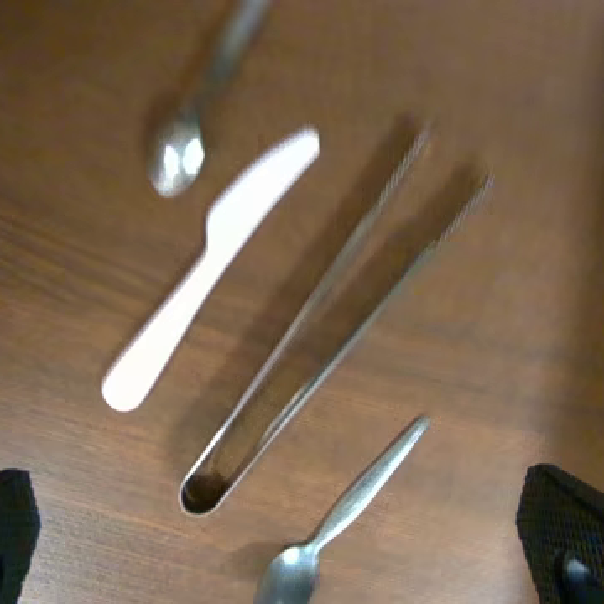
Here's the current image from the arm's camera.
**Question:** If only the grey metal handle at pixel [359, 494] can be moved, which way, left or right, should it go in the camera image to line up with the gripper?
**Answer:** left

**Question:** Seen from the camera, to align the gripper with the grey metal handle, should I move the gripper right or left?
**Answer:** right

